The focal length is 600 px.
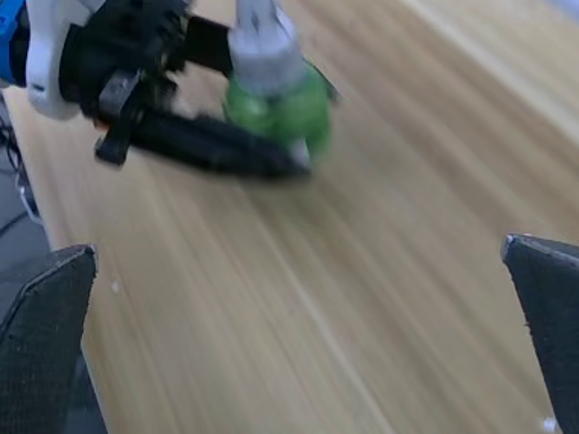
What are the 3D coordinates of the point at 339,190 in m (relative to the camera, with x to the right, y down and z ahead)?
(0.024, -0.013, 0.296)

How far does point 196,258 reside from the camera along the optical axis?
11.50 inches

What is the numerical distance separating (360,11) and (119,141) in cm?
19.9

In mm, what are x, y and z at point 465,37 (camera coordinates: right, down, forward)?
(100, -103, 339)

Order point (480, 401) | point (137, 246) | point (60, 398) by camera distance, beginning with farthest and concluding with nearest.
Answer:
point (137, 246)
point (480, 401)
point (60, 398)

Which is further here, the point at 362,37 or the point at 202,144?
the point at 362,37

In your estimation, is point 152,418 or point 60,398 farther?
point 152,418

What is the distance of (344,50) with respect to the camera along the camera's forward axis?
350mm

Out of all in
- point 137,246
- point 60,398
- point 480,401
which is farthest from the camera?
point 137,246

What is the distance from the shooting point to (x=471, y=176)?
288 millimetres

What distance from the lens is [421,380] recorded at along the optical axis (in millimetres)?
243

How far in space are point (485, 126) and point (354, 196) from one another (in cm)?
7.6

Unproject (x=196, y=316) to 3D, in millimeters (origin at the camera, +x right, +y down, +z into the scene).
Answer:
(-44, 47, 277)

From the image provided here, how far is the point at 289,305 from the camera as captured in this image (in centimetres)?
27.1

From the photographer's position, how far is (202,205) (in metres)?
0.306

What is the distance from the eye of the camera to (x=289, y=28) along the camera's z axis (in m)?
0.263

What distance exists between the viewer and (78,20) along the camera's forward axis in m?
0.231

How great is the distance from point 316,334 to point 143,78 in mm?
132

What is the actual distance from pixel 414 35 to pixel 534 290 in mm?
278

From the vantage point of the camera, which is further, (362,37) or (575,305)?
(362,37)

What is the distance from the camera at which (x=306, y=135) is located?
284mm

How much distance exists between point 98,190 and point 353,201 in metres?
0.143

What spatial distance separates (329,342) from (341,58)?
173mm
